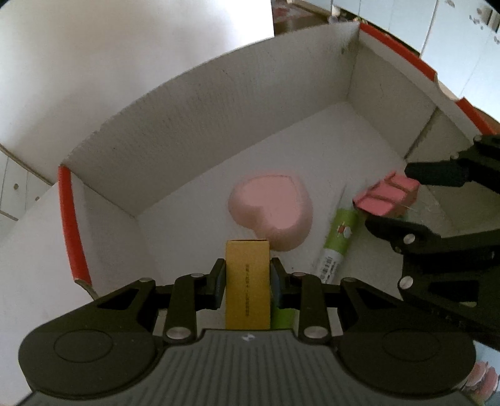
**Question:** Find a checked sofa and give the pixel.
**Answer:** I'd need a view that shows the checked sofa, and this one doesn't.

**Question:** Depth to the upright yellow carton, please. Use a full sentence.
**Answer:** The range from the camera to the upright yellow carton is 14.3 centimeters.

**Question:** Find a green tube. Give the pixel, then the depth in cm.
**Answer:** (338, 237), 16.9 centimeters

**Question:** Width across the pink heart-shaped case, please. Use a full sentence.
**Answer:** The pink heart-shaped case has a width of 6.8 centimeters.

